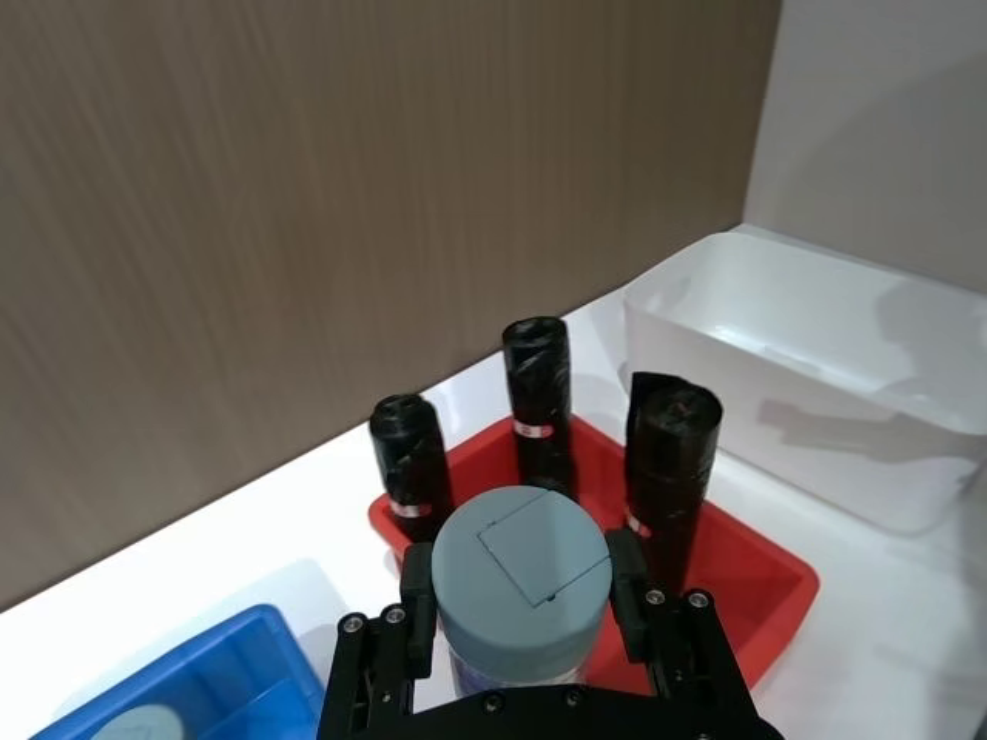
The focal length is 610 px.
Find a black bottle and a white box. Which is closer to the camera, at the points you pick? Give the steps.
Black bottle: pixel (406, 432), depth ≈ 35.8 cm
White box: pixel (844, 366), depth ≈ 60.6 cm
Depths: 35.8 < 60.6
Answer: black bottle
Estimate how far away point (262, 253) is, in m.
0.47
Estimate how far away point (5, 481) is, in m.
0.42
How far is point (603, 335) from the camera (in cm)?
71.1
